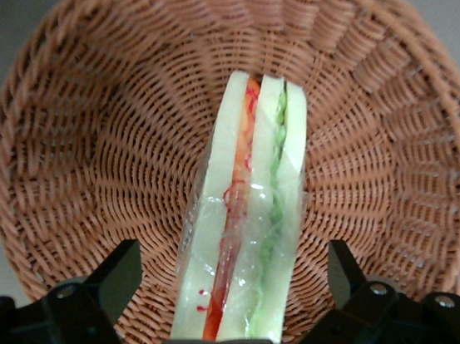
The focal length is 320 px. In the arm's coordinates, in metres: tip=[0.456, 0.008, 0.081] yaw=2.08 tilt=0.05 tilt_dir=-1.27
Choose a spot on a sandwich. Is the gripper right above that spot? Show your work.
Sandwich: pixel (247, 219)
Spot straight below the gripper: (244, 252)
Offset right in the image ≈ 0.003 m
Offset up in the image ≈ 0.019 m
Image right, in the arm's axes = (cos(yaw), sin(yaw)) = (cos(2.08), sin(2.08)) = (-0.487, 0.873)
Image up, in the arm's axes = (-sin(yaw), cos(yaw)) = (-0.873, -0.487)
Move = offset right · image right + offset up · image up = 0.003 · (-0.487, 0.873) + 0.019 · (-0.873, -0.487) = (-0.018, -0.007) m
New position = tip + move = (0.456, 0.008) + (-0.018, -0.007) = (0.438, 0.001) m
Length of the move = √((-0.018)² + (-0.007)²) = 0.019 m
Lined up (within 0.02 m)? 0.019 < 0.02, so yes
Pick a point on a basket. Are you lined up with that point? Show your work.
Basket: pixel (101, 128)
Spot straight below the gripper: (244, 252)
Offset right in the image ≈ -0.108 m
Offset up in the image ≈ 0.057 m
Image right, in the arm's axes = (cos(yaw), sin(yaw)) = (cos(2.08), sin(2.08)) = (-0.487, 0.873)
Image up, in the arm's axes = (-sin(yaw), cos(yaw)) = (-0.873, -0.487)
Move = offset right · image right + offset up · image up = -0.108 · (-0.487, 0.873) + 0.057 · (-0.873, -0.487) = (0.003, -0.122) m
New position = tip + move = (0.456, 0.008) + (0.003, -0.122) = (0.459, -0.114) m
Length of the move = √(0.003² + (-0.122)²) = 0.122 m
Lined up (within 0.02 m)? 0.122 ≥ 0.02, so no
